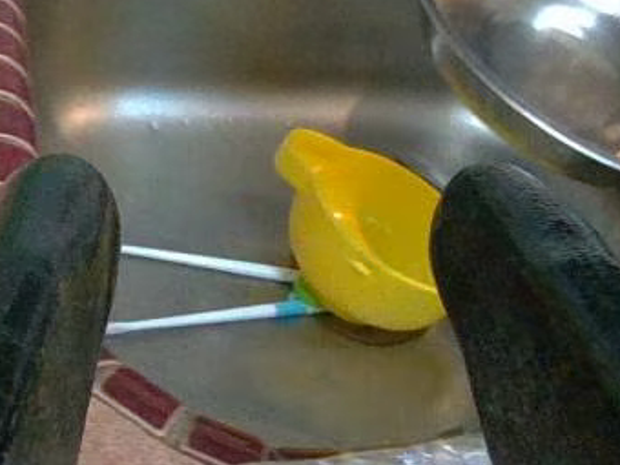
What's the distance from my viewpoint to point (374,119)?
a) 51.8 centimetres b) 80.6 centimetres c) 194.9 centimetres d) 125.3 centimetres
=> a)
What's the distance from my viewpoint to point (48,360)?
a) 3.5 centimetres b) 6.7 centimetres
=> b)
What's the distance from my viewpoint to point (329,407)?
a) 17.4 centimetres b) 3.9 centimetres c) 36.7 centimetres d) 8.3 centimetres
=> c)
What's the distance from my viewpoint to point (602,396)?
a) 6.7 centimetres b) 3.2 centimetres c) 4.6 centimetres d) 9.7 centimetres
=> a)
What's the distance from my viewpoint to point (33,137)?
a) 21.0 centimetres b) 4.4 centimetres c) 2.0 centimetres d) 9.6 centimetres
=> a)
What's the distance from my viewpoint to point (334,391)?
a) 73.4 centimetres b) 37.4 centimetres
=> b)
